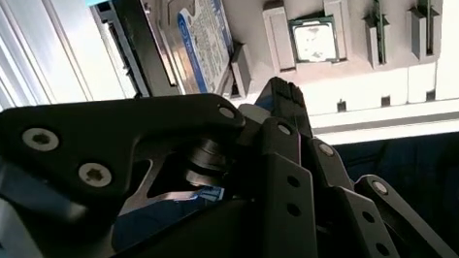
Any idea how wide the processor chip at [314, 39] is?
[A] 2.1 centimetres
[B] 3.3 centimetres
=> B
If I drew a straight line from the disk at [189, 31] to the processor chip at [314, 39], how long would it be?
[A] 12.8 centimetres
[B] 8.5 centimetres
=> A
